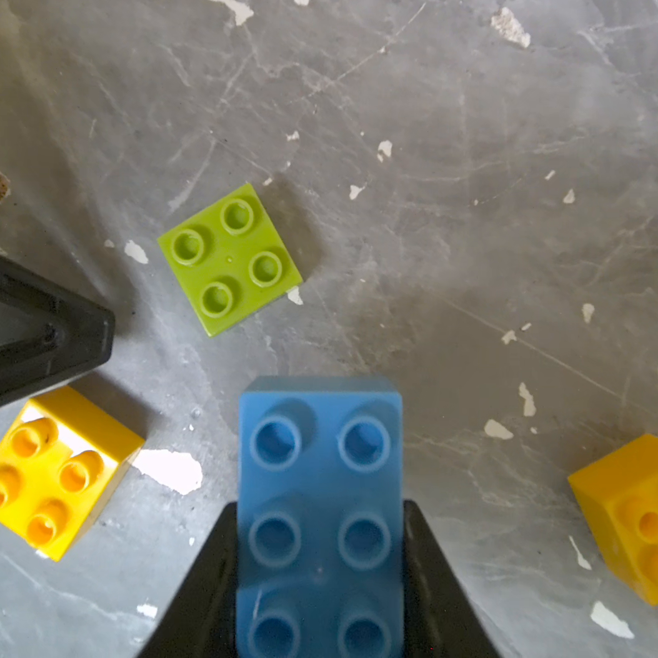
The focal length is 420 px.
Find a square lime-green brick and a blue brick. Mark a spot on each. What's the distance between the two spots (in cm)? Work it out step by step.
Square lime-green brick: pixel (230, 260), depth ≈ 12.2 cm
Blue brick: pixel (322, 430), depth ≈ 7.8 cm
Difference in the image plane ≈ 4.1 cm
Depth difference = 12.2 - 7.8 = 4.4 cm
Total distance = √(difference in the image plane² + depth difference²) = √(4.1² + 4.4²) = 6.0 cm
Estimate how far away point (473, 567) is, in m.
0.14
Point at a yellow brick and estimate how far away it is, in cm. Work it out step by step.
Location: (55, 468)
Edges: (5, 435), (105, 503)
Apparent size = √((105 - 5)² + (503 - 435)²) = 121 px
Real size ≈ 3.3 cm
Depth = focal length · real size / apparent size = 420 · 3.3 / 121 = 11.5 cm
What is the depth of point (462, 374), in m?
0.14
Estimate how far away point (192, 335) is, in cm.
14.1
